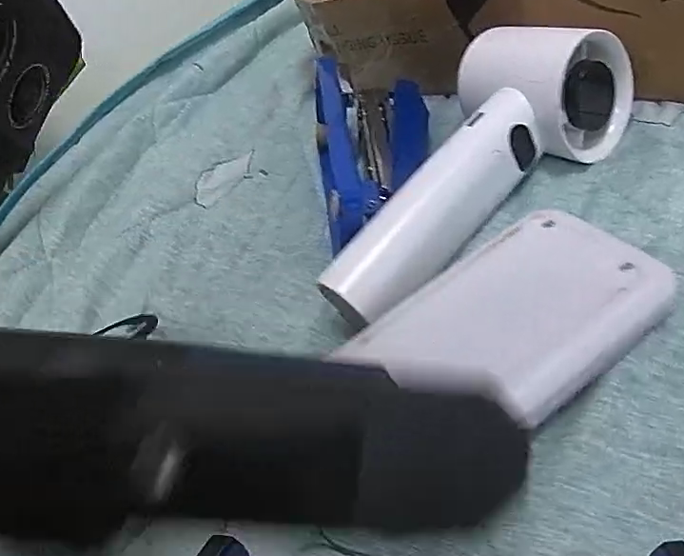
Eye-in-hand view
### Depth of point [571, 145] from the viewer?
21.3 centimetres.

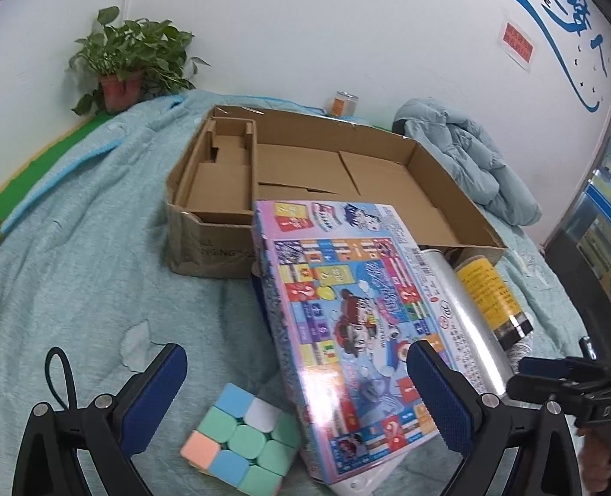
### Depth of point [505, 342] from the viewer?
22.5 centimetres.

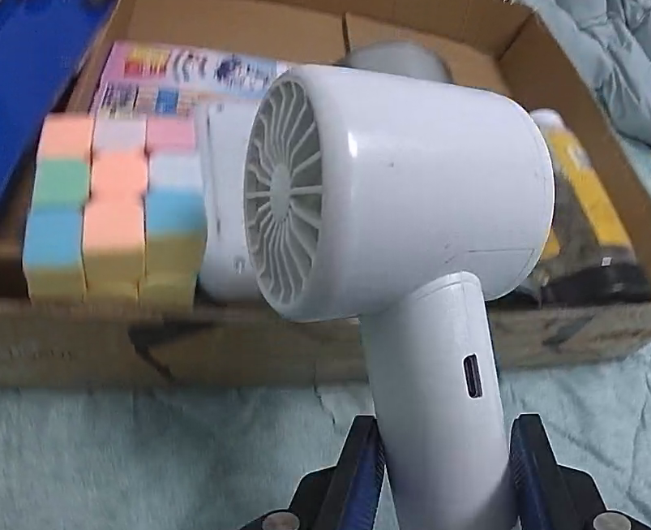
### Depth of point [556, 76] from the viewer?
41.6 centimetres.

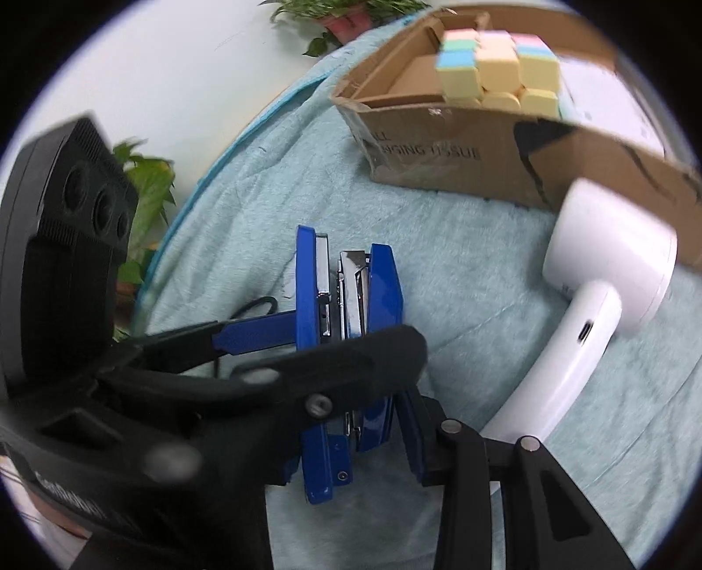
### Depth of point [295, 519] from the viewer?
12.2 centimetres.

